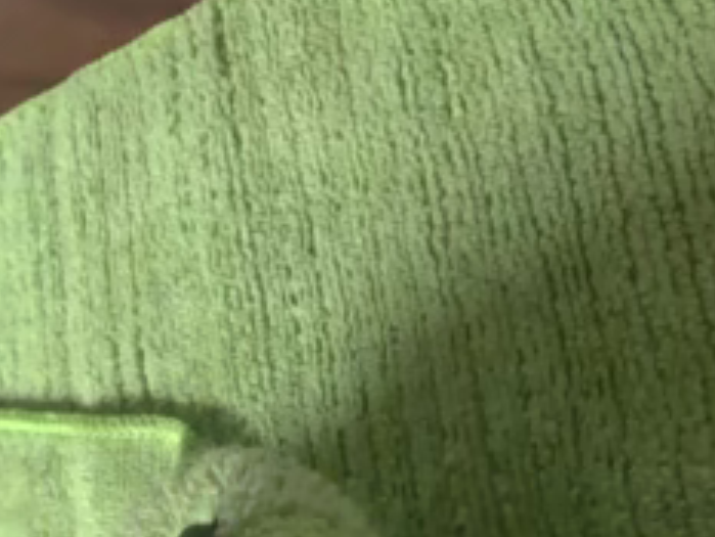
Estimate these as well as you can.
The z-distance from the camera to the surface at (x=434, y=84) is 172 millimeters.
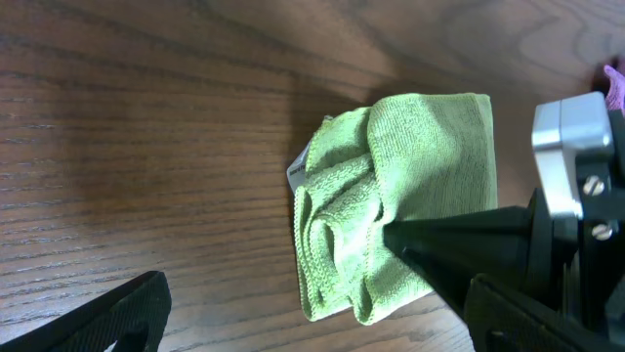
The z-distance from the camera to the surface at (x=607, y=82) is 423 millimeters.
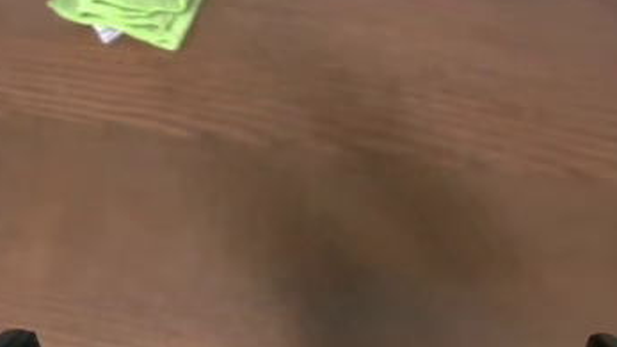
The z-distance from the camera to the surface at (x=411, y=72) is 511 millimeters.
